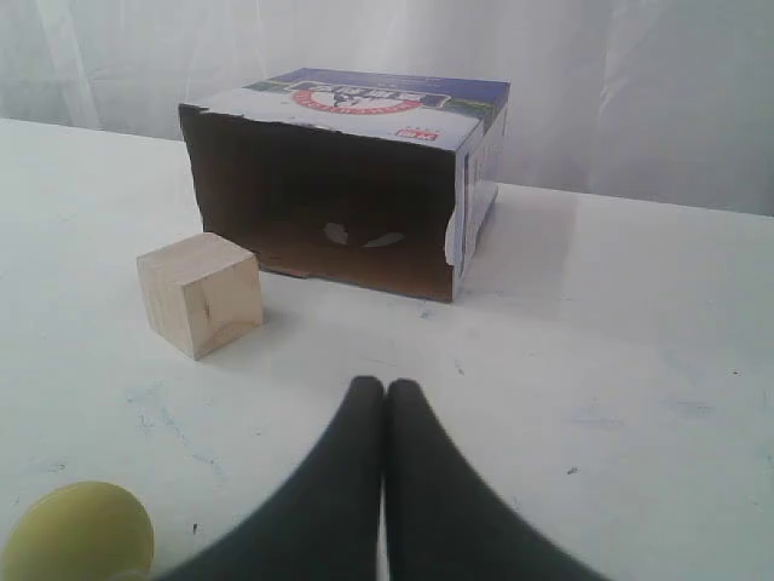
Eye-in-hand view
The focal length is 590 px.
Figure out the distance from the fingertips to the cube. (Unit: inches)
12.4 in.

